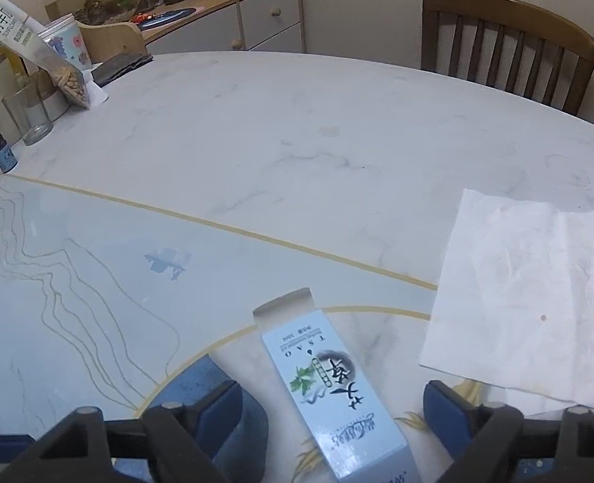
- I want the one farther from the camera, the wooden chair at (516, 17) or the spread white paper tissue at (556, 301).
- The wooden chair is deeper.
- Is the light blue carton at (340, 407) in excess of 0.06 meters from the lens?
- yes
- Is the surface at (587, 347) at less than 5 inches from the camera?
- no
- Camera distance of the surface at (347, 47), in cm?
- About 105.5 centimeters from the camera.
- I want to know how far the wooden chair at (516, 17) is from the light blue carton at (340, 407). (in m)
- I'd say 0.987 meters.
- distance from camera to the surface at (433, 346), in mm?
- 182 millimeters or so.
